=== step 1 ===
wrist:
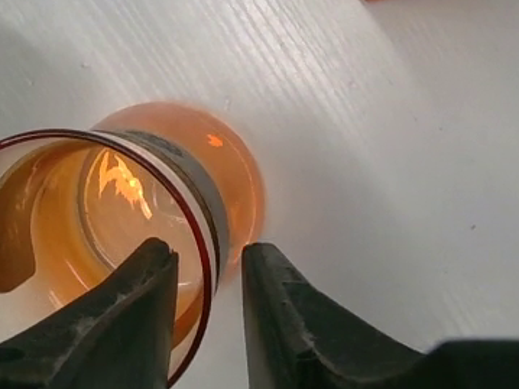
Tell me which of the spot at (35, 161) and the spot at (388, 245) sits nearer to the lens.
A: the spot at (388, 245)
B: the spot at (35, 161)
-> B: the spot at (35, 161)
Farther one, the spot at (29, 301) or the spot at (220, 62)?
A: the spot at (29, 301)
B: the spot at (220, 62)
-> B: the spot at (220, 62)
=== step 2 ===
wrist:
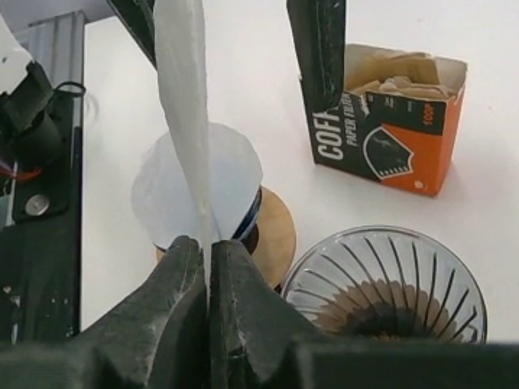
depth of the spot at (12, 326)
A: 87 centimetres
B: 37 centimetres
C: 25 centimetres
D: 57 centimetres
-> D: 57 centimetres
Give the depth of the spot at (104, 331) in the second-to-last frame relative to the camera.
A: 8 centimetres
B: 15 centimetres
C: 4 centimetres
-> A: 8 centimetres
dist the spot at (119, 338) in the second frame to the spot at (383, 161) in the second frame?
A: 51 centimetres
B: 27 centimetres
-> A: 51 centimetres
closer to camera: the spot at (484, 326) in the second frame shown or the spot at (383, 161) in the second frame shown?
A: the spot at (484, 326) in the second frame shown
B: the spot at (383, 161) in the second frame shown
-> A: the spot at (484, 326) in the second frame shown
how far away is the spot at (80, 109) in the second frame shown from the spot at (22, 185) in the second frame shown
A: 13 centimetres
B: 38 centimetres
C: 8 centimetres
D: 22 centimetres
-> A: 13 centimetres
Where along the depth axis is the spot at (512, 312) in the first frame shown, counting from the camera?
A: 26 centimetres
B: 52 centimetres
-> A: 26 centimetres
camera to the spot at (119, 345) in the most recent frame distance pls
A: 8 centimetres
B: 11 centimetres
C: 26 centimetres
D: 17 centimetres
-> A: 8 centimetres
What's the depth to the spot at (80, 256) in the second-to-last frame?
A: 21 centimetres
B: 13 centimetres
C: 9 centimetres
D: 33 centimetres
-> A: 21 centimetres
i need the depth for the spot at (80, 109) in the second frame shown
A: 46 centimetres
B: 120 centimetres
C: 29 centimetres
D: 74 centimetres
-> D: 74 centimetres
